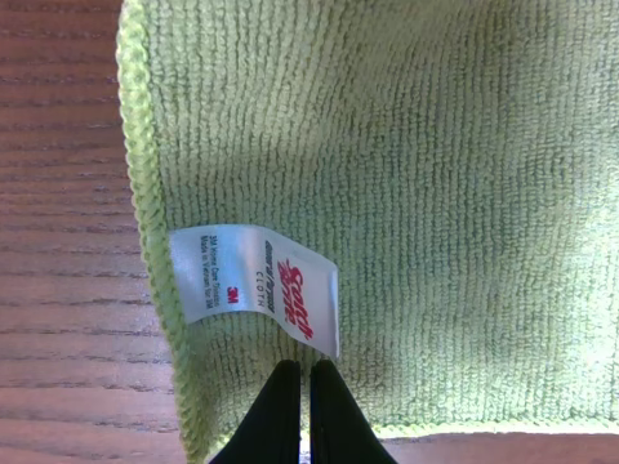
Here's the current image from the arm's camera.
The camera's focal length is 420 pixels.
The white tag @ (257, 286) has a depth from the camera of 93 mm.
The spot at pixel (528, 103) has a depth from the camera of 89 mm.
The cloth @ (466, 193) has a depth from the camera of 92 mm.
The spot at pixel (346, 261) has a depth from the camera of 93 mm.
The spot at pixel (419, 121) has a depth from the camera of 88 mm.
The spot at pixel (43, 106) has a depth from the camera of 89 mm.
